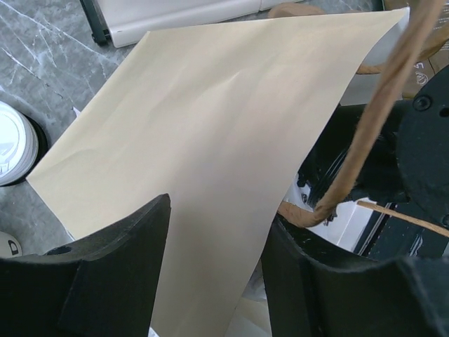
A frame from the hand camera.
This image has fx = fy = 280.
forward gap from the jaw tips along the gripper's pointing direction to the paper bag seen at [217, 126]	4.3 centimetres.
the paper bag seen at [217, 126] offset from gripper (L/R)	0.2 centimetres right.
